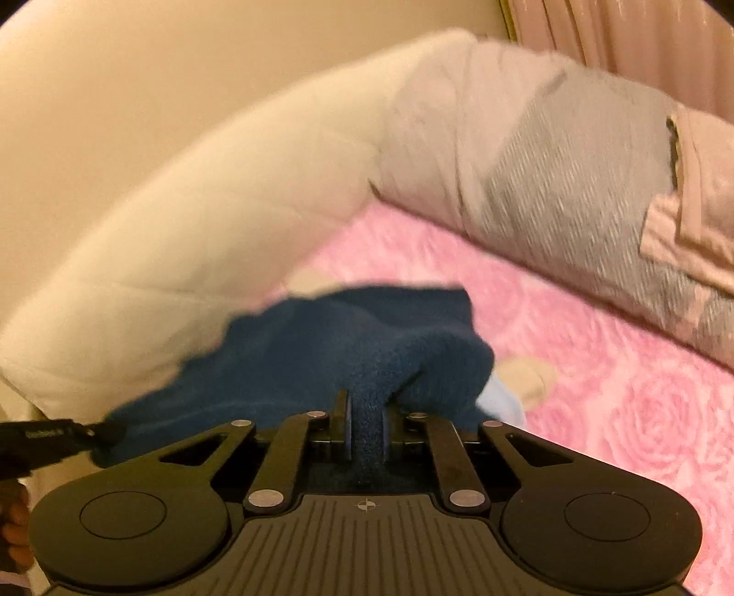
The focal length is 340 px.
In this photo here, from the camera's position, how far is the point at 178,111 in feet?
1.787

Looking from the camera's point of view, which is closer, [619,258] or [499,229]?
[619,258]

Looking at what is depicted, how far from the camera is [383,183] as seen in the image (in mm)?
619

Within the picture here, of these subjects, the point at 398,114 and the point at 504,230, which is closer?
the point at 504,230

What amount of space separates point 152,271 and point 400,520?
1.791ft

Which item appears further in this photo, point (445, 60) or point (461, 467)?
point (445, 60)

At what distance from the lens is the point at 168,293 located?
19.43 inches

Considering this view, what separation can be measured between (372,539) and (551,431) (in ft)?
1.107

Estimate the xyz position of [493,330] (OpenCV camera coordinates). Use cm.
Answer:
(17.4, 1.8, 40.7)

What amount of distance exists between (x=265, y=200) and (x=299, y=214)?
71mm

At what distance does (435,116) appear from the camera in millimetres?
496

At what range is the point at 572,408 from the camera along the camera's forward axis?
0.307m

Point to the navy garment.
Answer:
[321,358]

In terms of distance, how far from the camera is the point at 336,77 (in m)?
0.605

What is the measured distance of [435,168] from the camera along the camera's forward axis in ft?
1.628

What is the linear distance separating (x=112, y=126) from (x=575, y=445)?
0.897m

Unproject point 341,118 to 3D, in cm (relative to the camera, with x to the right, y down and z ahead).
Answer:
(-2.9, -38.7, 58.8)

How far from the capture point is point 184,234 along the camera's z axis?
49.0cm
